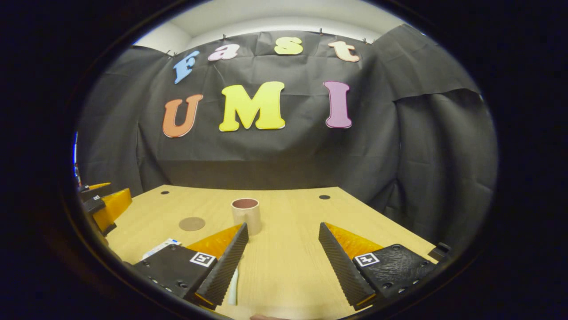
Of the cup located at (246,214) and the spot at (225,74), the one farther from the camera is the spot at (225,74).
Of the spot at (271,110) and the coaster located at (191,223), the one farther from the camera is the spot at (271,110).
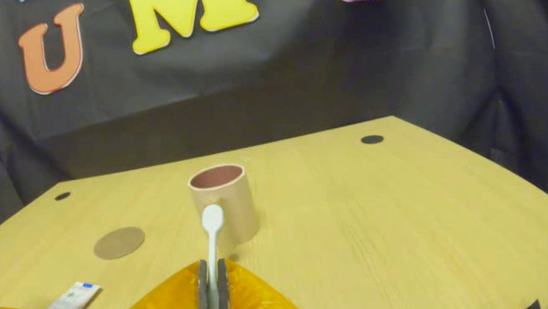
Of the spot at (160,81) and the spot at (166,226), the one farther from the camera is the spot at (160,81).
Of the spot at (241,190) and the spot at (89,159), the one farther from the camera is the spot at (89,159).
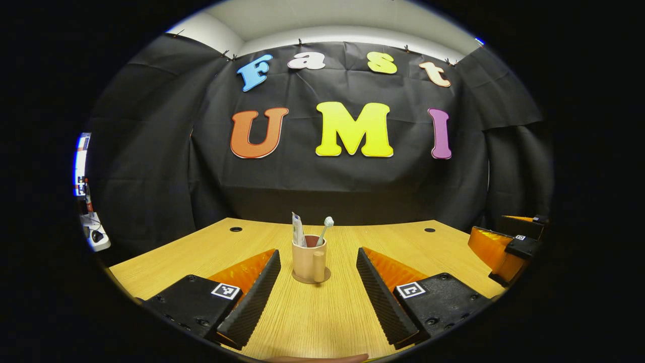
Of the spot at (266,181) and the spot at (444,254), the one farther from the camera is the spot at (266,181).
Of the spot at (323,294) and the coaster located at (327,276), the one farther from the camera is the coaster located at (327,276).
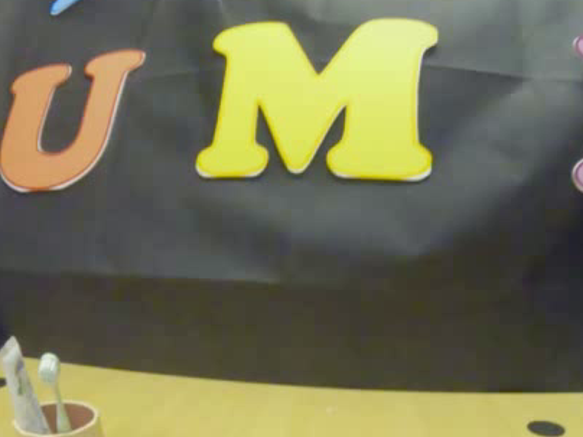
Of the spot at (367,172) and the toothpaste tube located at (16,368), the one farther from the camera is the spot at (367,172).
